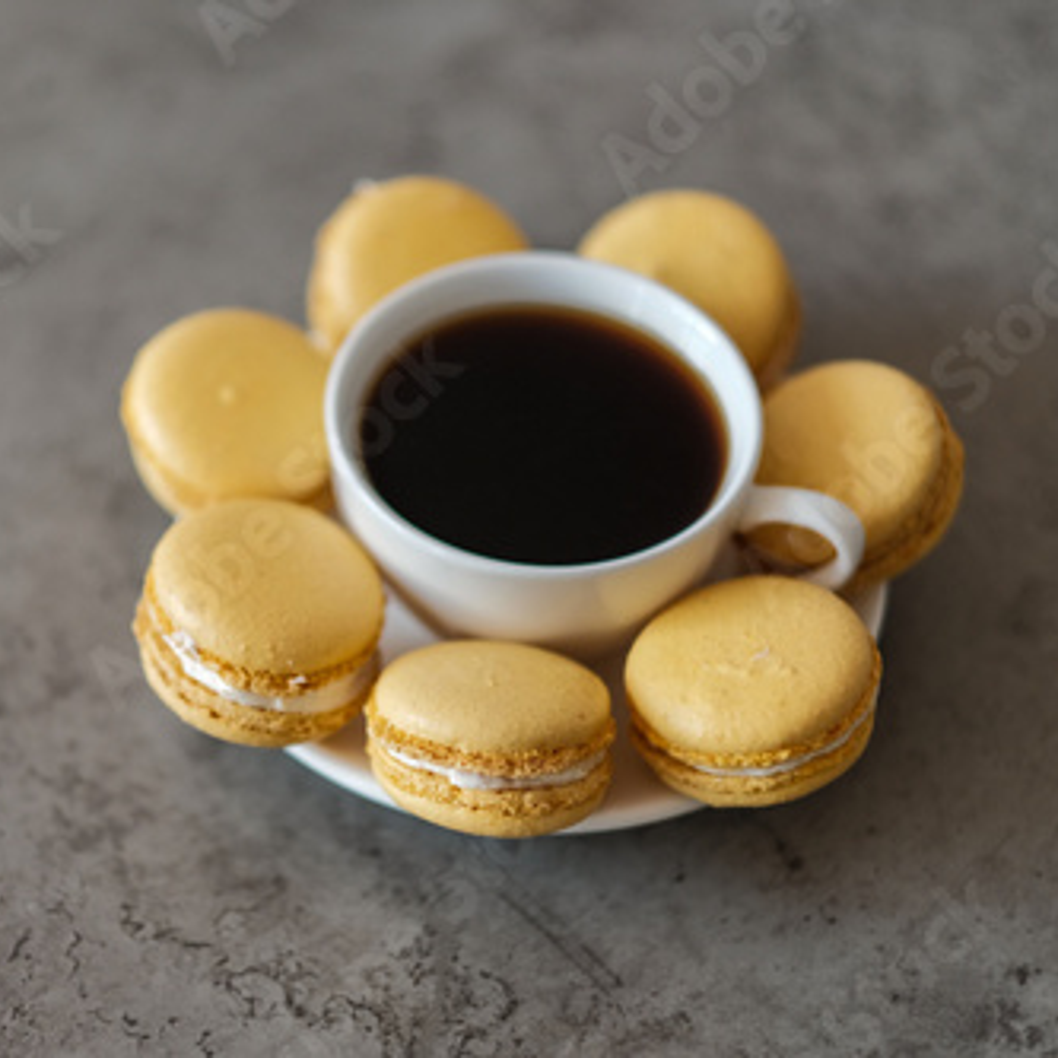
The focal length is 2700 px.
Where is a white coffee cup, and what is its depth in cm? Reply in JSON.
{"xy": [560, 589], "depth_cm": 50.5}
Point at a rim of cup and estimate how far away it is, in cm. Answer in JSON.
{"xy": [586, 297], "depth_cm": 55.0}
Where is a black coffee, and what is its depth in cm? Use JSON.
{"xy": [541, 436], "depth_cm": 53.5}
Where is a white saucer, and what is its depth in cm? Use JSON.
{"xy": [630, 767], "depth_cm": 51.9}
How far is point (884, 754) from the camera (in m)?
0.548
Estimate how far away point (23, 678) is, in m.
0.568
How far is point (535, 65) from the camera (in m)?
0.675
